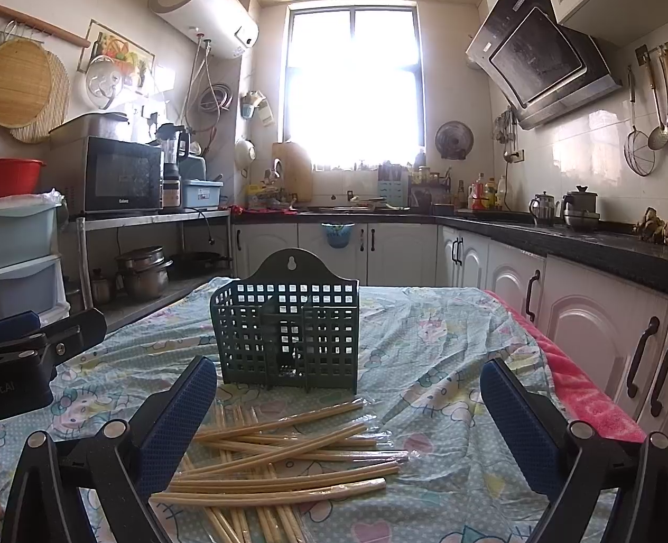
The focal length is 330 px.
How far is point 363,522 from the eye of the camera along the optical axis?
0.182m

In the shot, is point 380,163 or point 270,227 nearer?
point 270,227

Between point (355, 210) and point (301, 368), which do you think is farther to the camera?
point (355, 210)

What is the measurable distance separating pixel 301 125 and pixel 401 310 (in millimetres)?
2195

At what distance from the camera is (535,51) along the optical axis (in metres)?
0.985

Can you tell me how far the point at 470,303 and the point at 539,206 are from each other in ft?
2.583

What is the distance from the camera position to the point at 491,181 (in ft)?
6.613

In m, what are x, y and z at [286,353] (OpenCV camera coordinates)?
(-0.057, 0.099, 0.379)

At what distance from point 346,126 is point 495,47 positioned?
1.367 m

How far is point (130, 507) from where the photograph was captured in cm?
4.1

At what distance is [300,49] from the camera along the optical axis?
7.619 ft

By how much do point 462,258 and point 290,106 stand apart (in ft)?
6.226

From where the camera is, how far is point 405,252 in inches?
73.17

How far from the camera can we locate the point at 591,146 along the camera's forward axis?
0.973 m

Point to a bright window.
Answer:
(356,88)

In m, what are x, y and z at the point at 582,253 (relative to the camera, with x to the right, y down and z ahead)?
(0.436, -0.032, 0.449)

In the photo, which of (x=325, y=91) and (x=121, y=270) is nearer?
(x=121, y=270)

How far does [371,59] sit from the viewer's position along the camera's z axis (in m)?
2.267
